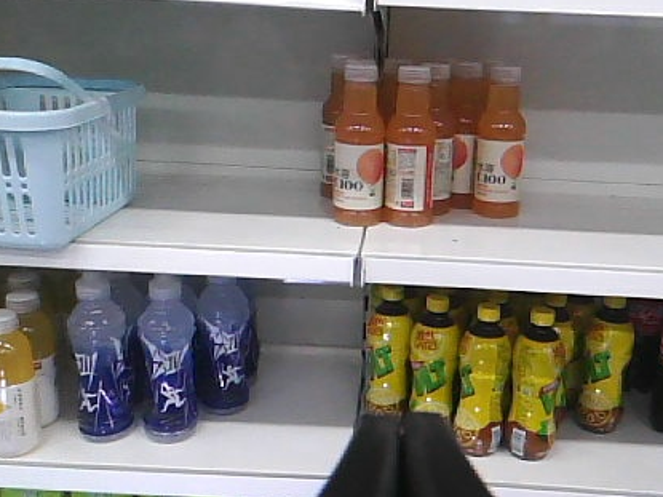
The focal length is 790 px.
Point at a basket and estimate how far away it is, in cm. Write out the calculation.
Pixel: (10, 168)
Edges: (6, 248), (17, 58)
Apparent size = √((17 - 6)² + (248 - 58)²) = 190 px
True size ≈ 20.0 cm
Distance = focal length × true size / apparent size = 790 × 20.0 / 190 = 83.2 cm
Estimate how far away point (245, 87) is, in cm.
117.5
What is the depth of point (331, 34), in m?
1.15
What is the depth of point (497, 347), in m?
1.00
